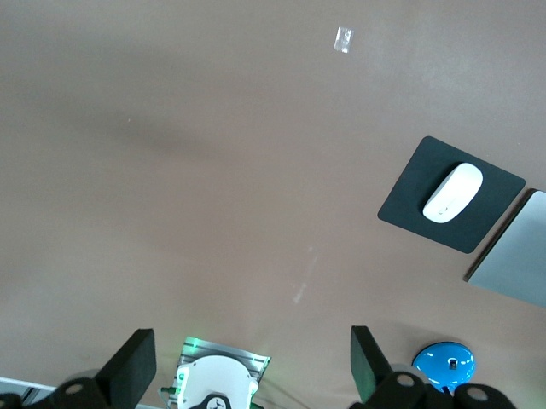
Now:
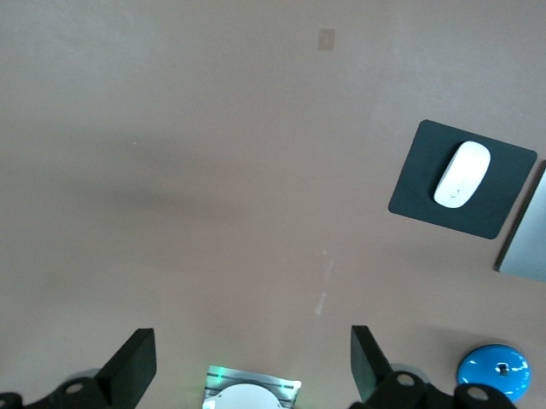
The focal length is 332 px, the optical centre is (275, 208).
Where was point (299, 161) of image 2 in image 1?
[298, 160]
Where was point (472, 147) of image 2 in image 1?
[467, 169]
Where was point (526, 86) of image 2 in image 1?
[531, 116]
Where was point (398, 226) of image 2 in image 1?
[384, 232]
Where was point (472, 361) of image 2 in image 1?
[428, 354]
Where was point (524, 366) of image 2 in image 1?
[471, 360]
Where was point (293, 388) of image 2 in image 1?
[264, 362]
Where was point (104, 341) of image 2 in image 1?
[85, 306]
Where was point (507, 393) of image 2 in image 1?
[451, 382]
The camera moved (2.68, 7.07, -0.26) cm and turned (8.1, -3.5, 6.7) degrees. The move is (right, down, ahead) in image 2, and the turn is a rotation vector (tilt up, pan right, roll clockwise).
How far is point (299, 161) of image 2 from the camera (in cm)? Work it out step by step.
In image 1: (298, 160)
Lens distortion: small
Without the rotation = (298, 160) rotated by (-8.1, 3.5, -6.7) degrees = (315, 204)
Shift in y = 204 − 161 = 43 px
Pixels from centre = 204 − 208 = -4 px
Depth = (focal length × move down − pixels from centre × move ahead) ÷ shift = (332 × 7.07 − (-4) × (-0.26)) ÷ 43 = (2347.24 − 1.04) ÷ 43 = 2346.2 ÷ 43 = 54.6 cm
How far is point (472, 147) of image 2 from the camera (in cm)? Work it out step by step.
In image 1: (467, 169)
Lens distortion: small
Without the rotation = (467, 169) rotated by (-8.1, 3.5, -6.7) degrees = (489, 192)
Shift in y = 192 − 147 = 45 px
Pixels from centre = 192 − 208 = -16 px
Depth = (focal length × move down − pixels from centre × move ahead) ÷ shift = (332 × 7.07 − (-16) × (-0.26)) ÷ 45 = (2347.24 − 4.16) ÷ 45 = 2343.08 ÷ 45 = 52.1 cm
